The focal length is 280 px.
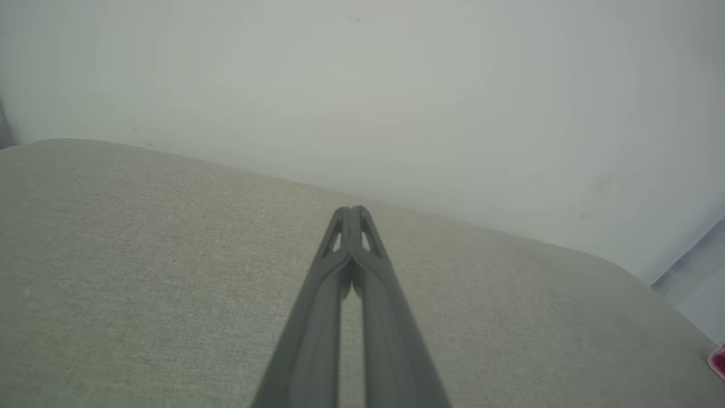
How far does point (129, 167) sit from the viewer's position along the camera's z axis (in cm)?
33.6

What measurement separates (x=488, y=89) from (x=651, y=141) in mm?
475

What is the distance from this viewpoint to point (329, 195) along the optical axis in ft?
1.403

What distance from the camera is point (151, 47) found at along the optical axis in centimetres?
49.0

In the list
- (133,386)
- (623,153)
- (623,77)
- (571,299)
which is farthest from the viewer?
(623,153)

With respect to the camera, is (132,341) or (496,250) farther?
(496,250)

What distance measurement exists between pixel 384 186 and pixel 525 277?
0.358 m

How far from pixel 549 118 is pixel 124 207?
0.760 m

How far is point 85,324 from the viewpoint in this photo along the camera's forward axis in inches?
6.61

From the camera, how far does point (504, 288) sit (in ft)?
1.115

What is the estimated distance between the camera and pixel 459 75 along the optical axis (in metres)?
0.551

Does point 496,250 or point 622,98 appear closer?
point 496,250

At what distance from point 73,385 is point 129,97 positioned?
0.572 metres

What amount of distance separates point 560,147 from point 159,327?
793mm

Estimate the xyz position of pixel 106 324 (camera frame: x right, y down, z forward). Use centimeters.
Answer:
(-16.7, 8.6, 17.2)

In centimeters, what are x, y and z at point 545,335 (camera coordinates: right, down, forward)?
(19.7, 15.1, 28.7)

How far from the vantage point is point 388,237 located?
357mm

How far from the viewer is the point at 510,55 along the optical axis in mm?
539

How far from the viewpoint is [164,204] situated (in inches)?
11.37

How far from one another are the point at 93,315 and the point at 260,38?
0.484m

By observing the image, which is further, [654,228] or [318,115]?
[654,228]

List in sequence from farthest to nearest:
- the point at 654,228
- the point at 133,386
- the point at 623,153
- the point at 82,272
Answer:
the point at 654,228
the point at 623,153
the point at 82,272
the point at 133,386

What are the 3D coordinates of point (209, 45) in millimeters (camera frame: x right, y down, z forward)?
(-275, -270, 494)
